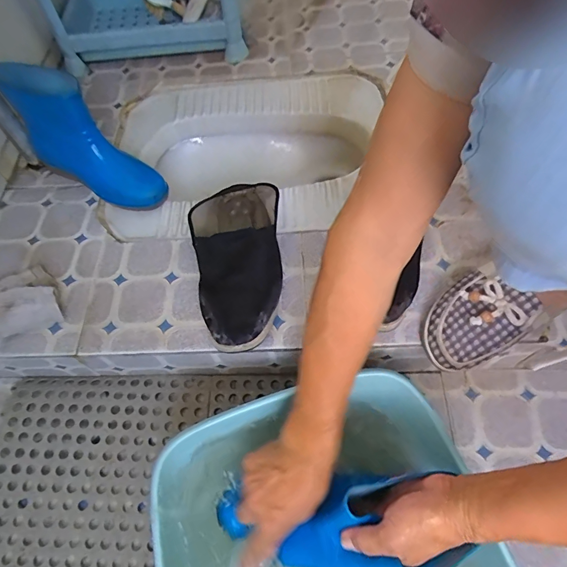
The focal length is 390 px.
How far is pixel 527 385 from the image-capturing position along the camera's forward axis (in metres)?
0.57

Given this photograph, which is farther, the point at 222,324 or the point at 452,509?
the point at 222,324

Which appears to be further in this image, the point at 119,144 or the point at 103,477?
the point at 119,144

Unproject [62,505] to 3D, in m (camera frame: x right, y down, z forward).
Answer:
(-0.292, 0.294, 0.499)

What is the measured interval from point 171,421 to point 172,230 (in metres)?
0.29

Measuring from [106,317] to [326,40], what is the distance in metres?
0.72

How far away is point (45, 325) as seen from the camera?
51.9 cm

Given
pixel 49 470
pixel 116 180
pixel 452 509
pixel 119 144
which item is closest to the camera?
pixel 452 509

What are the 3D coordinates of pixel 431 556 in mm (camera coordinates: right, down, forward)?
(123, 227, 328)

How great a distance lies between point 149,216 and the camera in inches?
24.56

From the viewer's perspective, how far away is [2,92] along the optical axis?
0.61m

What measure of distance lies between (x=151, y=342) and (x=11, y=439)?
0.25 meters

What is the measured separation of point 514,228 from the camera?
0.18 meters

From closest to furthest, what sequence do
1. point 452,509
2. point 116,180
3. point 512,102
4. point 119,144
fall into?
1. point 512,102
2. point 452,509
3. point 116,180
4. point 119,144

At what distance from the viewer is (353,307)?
354 mm

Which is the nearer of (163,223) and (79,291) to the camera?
(79,291)

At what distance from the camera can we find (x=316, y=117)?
2.387 feet

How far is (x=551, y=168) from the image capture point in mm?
155

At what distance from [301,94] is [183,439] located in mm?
639

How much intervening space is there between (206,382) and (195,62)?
0.67 metres

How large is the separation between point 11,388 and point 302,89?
0.72 m

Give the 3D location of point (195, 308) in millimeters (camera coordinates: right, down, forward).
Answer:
(-120, 35, 526)

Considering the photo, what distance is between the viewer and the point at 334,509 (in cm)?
38.7
